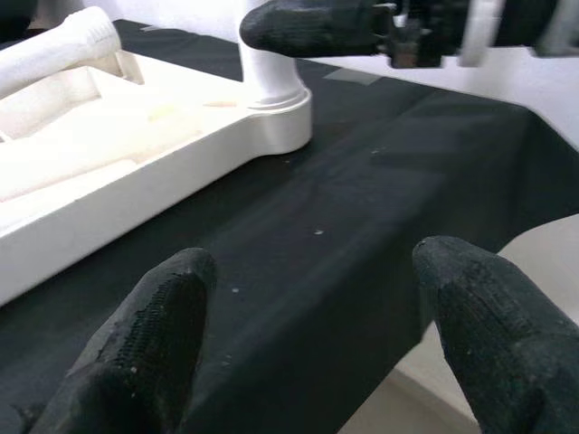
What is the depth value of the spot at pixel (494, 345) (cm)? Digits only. 6.5
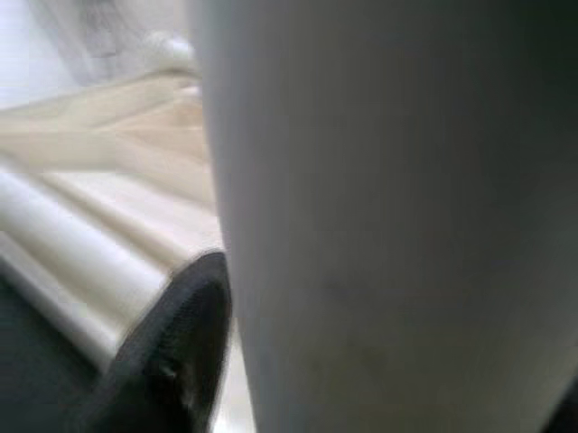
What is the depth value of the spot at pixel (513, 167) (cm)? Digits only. 4.6
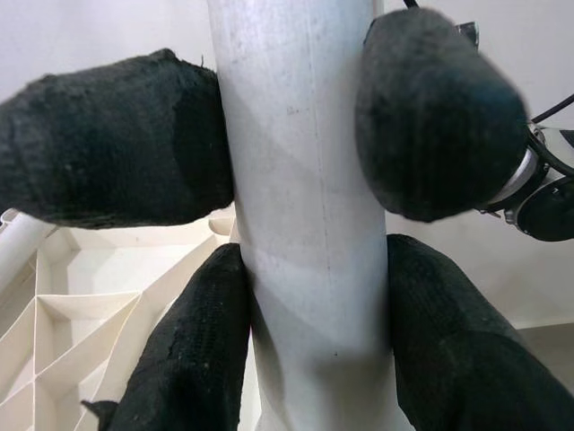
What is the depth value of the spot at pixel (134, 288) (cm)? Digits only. 39.3
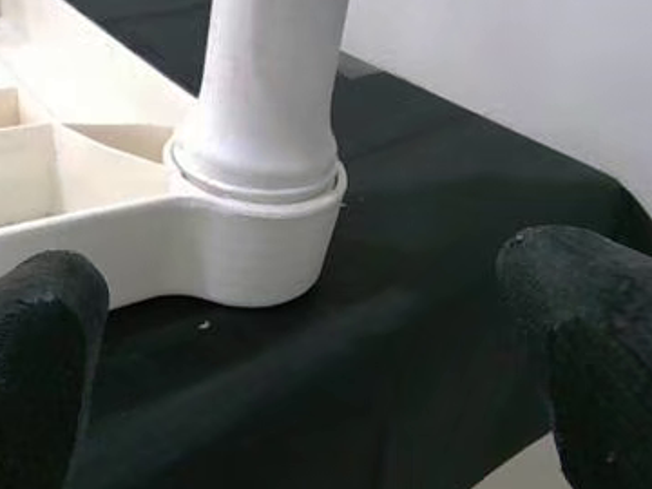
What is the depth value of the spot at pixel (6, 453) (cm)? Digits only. 6.6
